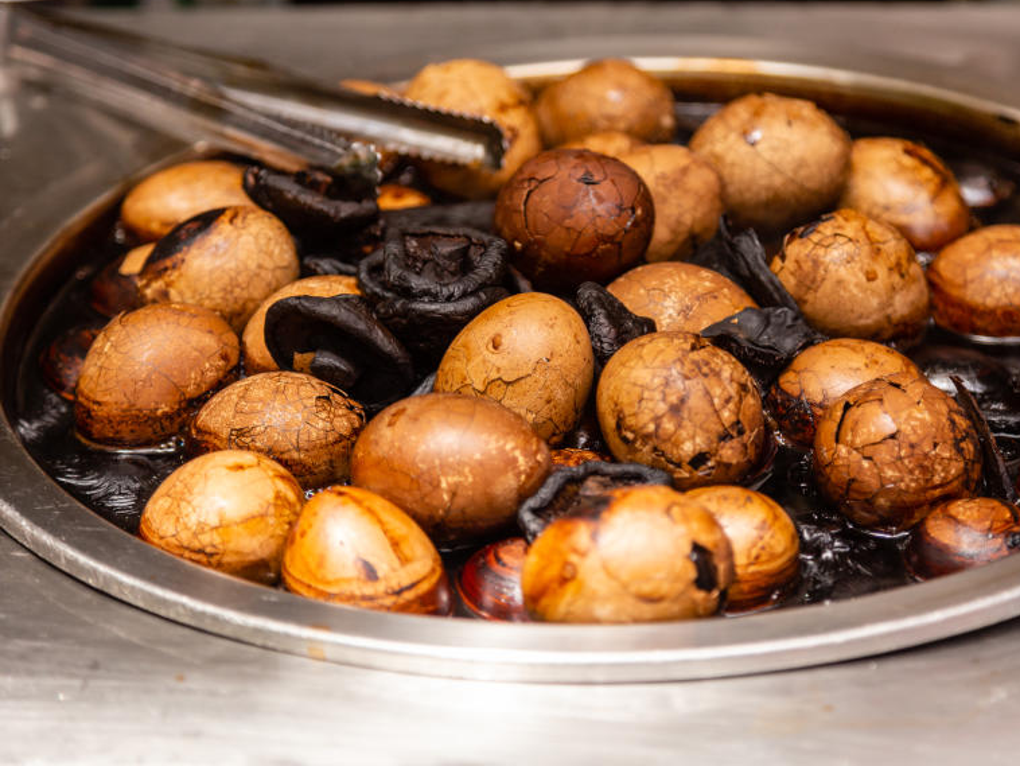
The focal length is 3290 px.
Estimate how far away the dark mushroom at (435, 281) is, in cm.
105.0
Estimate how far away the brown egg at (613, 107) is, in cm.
116.9
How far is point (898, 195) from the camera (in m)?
1.139
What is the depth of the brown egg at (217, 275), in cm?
108.4
